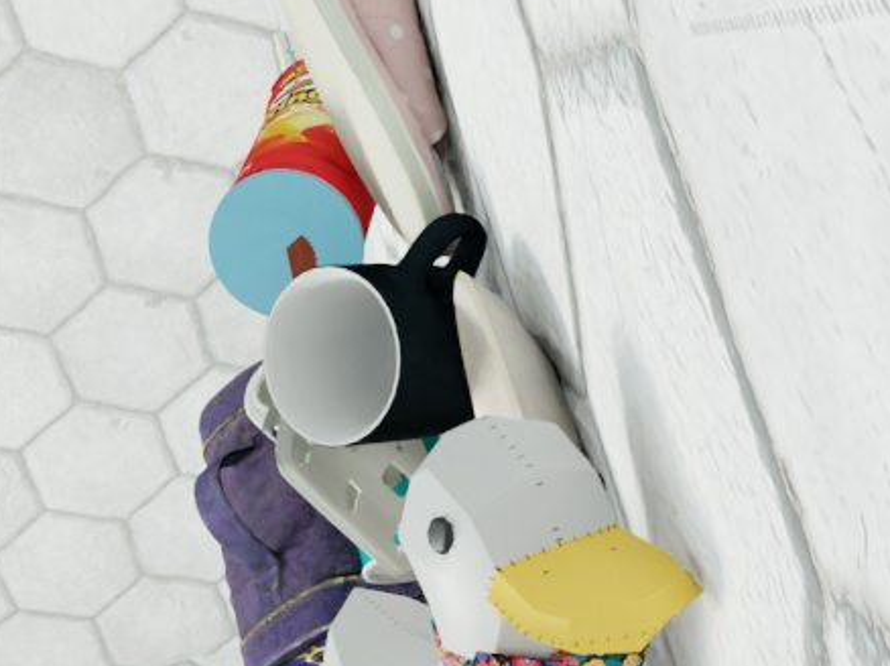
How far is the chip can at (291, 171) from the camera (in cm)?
104.9
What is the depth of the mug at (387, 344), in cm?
89.6
